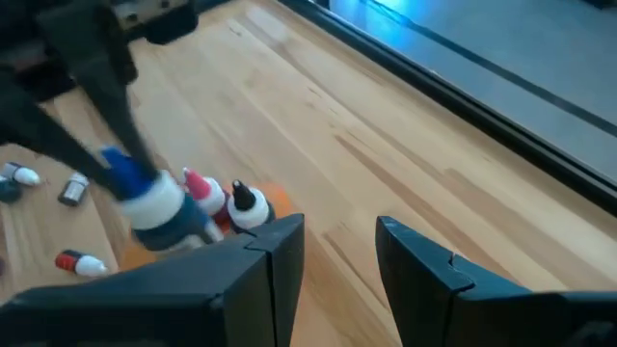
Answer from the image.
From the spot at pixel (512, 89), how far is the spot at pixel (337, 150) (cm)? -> Estimated: 166.2 cm.
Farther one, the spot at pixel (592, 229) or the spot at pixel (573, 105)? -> The spot at pixel (573, 105) is the more distant one.
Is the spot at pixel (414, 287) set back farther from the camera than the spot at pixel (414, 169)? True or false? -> False
